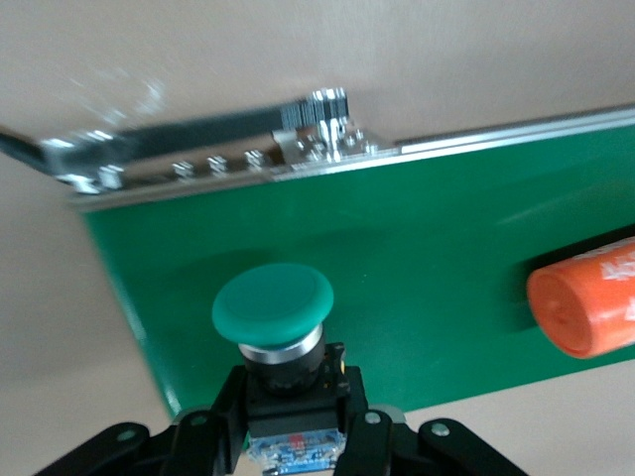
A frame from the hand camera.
Question: Given that the green-capped button won't move, must the orange cylinder go left or right to reach it?
Answer: left

Question: Is the green-capped button less than 20 mm in width?
Answer: no

